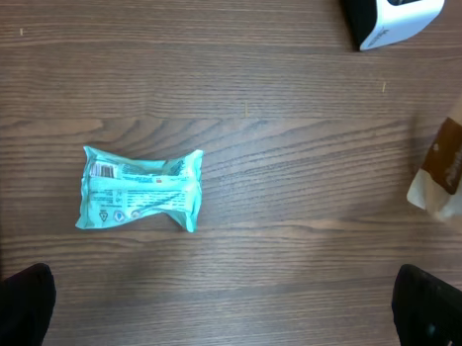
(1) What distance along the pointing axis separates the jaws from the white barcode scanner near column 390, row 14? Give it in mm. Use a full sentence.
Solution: The approach-axis offset between the TCP and the white barcode scanner near column 390, row 14 is 316 mm.
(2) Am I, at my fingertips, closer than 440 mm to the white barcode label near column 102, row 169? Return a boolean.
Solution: True
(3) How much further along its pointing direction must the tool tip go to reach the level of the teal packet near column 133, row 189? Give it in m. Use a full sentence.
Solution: The along-axis distance from the fingertips to the teal packet near column 133, row 189 works out to 0.207 m.
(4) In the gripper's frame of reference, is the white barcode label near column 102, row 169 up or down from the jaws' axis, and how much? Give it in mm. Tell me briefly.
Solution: Move the gripper 70 mm down.
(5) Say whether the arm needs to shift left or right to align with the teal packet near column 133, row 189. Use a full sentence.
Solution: To center on the teal packet near column 133, row 189, the arm must translate left.
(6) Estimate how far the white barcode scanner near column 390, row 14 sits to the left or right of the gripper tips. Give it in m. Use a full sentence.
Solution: The left-right offset of the white barcode scanner near column 390, row 14 with respect to the end effector is 0.186 m right.
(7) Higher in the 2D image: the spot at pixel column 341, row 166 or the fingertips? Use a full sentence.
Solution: The spot at pixel column 341, row 166 is higher in the 2D image.
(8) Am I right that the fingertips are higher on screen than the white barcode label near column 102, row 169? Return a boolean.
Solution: False.
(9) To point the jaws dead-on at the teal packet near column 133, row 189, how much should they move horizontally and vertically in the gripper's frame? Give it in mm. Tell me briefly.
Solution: The gripper should go 86 mm left and 86 mm down.
